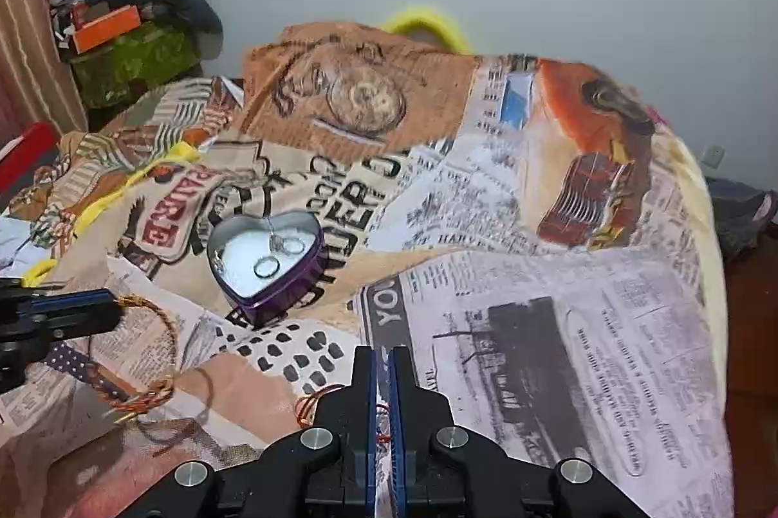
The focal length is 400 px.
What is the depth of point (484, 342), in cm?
24.9
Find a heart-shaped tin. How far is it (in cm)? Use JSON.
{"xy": [259, 264], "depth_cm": 31.6}
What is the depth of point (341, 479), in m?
0.068
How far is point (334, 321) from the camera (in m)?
0.252
